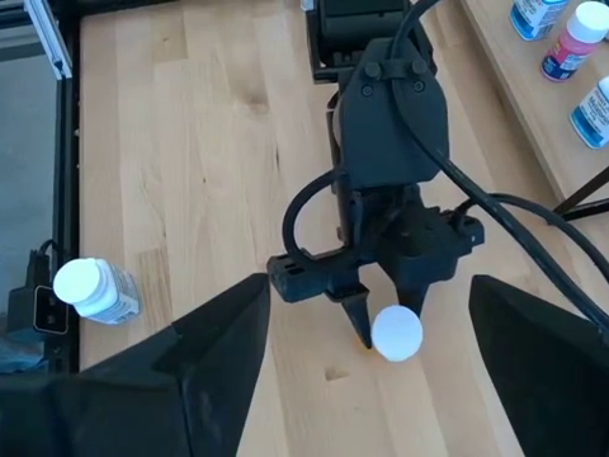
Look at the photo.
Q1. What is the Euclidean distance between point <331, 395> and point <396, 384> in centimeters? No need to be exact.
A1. As the crow flies, point <331, 395> to point <396, 384> is 6 cm.

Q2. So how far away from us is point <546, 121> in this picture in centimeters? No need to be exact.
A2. Seen from the camera, point <546, 121> lies at a depth of 44 cm.

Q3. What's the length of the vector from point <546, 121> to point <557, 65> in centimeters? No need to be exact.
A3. The segment joining point <546, 121> and point <557, 65> has a length of 7 cm.

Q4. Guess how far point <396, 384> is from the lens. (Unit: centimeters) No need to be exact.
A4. By my estimate, point <396, 384> is 39 cm from the camera.

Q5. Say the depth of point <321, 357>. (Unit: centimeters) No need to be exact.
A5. Point <321, 357> has a depth from the camera of 41 cm.

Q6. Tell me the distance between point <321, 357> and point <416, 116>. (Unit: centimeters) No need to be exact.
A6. A string stretched from point <321, 357> to point <416, 116> would measure 27 cm.

